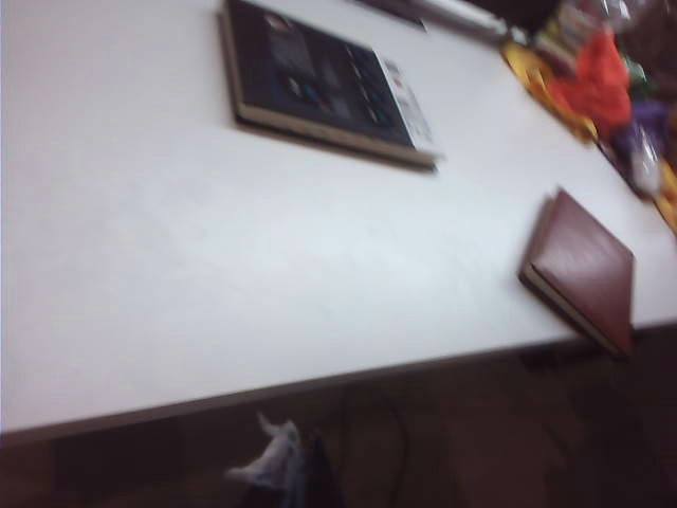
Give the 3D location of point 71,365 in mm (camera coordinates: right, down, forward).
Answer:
(-144, 58, 253)

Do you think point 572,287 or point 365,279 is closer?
point 365,279

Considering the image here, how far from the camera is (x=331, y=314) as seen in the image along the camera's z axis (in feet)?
1.179

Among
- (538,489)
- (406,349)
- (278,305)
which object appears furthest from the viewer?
(538,489)

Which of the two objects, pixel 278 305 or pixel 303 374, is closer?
pixel 303 374

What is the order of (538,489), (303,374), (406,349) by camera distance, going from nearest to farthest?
(303,374) < (406,349) < (538,489)

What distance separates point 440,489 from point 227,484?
545 millimetres

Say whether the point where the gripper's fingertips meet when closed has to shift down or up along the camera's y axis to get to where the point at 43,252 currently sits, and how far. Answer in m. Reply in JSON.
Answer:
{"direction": "up", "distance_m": 0.040}

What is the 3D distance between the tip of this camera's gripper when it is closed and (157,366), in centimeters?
20.7

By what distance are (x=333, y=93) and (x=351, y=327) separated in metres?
0.256

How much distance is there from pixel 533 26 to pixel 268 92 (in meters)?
0.819

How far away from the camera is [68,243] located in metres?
0.288

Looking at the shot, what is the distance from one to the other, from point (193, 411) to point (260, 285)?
97mm

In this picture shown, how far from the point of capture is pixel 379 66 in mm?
582

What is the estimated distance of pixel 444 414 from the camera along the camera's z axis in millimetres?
1345

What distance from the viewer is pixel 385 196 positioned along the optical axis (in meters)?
0.479

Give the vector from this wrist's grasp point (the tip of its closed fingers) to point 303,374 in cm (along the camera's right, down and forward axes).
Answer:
(-2.0, 4.1, 22.4)

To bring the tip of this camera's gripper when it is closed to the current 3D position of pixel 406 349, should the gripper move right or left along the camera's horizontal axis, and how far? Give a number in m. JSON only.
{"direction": "right", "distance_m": 0.056}

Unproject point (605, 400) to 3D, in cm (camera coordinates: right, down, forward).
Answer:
(93.9, 52.9, 175.8)

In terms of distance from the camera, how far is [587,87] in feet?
2.945

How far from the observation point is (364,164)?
49.2 cm

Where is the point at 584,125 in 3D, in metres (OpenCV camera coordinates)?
(0.435, -0.239, 0.888)

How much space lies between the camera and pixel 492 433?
1392mm

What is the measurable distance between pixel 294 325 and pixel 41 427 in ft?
0.512

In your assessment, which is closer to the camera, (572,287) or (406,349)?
(406,349)

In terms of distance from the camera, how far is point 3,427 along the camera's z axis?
0.734 ft

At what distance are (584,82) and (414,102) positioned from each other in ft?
1.666
